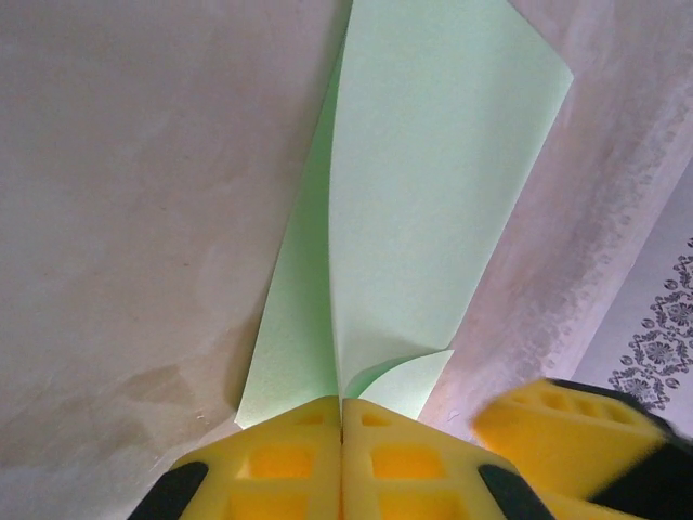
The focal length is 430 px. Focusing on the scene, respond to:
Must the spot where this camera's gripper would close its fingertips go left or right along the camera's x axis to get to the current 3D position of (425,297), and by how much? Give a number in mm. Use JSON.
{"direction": "right", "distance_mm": 26}

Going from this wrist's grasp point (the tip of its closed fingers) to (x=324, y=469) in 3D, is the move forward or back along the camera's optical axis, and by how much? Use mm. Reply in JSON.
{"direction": "back", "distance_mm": 32}

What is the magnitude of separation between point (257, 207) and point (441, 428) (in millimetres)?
179

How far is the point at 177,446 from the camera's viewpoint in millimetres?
81

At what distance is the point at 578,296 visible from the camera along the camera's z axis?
1.087 ft

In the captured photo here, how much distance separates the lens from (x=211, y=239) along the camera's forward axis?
0.067 metres

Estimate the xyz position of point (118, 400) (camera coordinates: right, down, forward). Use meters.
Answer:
(-0.035, 0.022, 0.067)

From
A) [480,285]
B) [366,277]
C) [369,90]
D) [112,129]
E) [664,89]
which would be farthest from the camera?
[664,89]

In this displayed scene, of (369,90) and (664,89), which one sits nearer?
(369,90)

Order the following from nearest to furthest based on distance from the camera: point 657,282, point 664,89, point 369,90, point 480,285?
1. point 369,90
2. point 480,285
3. point 664,89
4. point 657,282

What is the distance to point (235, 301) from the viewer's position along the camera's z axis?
7.6cm

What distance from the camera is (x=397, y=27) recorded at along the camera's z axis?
7.6 cm

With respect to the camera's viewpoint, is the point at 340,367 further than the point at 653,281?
No

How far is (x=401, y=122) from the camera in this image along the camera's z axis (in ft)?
0.291

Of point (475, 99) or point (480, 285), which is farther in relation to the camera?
point (480, 285)

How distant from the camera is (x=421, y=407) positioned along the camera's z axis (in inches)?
6.84

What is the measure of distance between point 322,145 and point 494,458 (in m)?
0.058

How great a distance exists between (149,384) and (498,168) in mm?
113

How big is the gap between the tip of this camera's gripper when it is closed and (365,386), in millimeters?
37

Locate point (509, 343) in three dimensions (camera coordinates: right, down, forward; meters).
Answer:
(0.095, 0.045, 0.236)

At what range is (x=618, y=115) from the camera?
20.1cm

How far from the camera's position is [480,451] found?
2.67 inches

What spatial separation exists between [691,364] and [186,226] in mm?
687

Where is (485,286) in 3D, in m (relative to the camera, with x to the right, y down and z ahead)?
(0.057, 0.009, 0.167)

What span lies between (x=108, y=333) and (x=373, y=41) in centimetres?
6.4

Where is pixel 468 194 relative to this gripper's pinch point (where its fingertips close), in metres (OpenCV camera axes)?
(0.037, -0.054, 0.031)

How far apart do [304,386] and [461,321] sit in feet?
0.272
